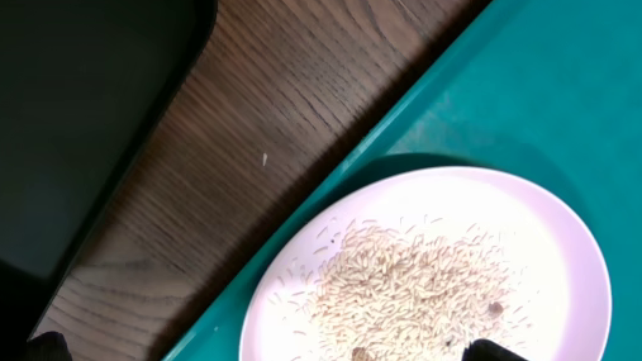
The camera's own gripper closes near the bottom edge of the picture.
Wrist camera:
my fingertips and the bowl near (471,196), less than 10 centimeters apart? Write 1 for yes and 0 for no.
0
